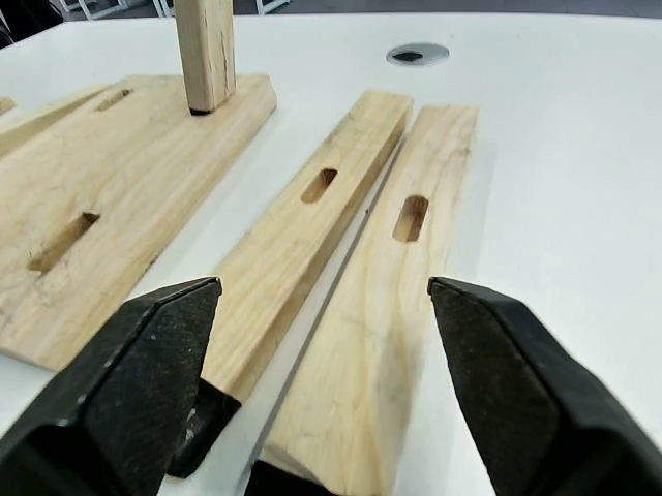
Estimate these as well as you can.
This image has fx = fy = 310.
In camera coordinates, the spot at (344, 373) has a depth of 10.1 cm.
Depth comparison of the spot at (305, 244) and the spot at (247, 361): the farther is the spot at (305, 244).
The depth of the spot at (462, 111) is 18.6 cm.
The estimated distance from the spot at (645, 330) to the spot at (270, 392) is 14.6 cm.
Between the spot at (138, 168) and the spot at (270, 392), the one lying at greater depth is the spot at (138, 168).
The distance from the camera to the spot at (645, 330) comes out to 12.0 cm.
